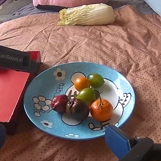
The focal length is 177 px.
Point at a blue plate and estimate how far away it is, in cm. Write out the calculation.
Position in the image: (124, 88)
Edges: (23, 104), (135, 97)
Apparent size = sqrt((135 - 23)^2 + (104 - 97)^2) = 112 px
Real size: about 19.9 cm
Depth = focal length * real size / apparent size = 177 * 19.9 / 112 = 31.4 cm
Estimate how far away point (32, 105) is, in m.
0.321
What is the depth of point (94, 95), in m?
0.317
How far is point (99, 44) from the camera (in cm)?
47.7
